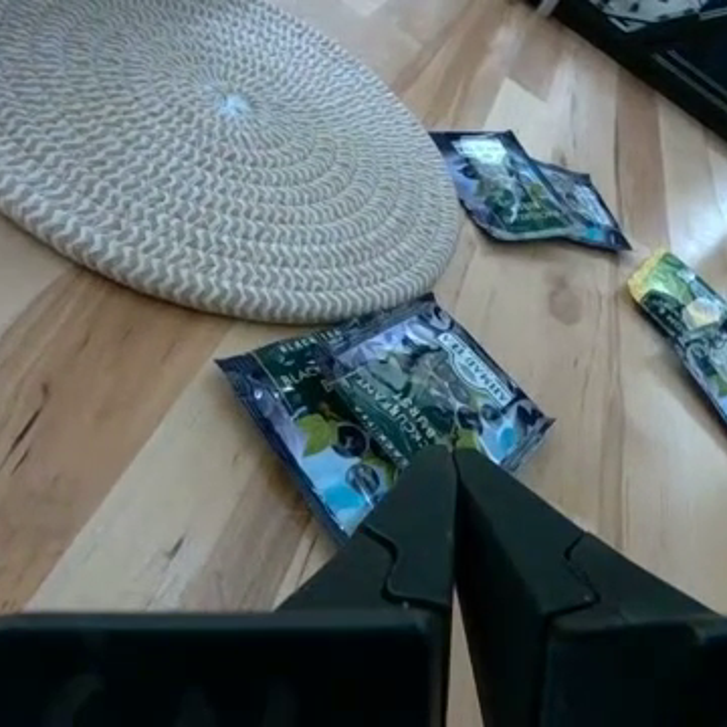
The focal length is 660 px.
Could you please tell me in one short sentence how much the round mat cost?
I can't tell the mat's price from the photo.

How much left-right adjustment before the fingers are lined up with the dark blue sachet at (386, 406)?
1.5 cm to the left

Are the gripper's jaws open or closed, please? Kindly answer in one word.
Closed

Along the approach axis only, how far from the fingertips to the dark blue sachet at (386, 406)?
7.7 cm

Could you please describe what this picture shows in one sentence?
A black gripper is held over a wooden surface with several shiny tea sachets lying near a round woven mat.

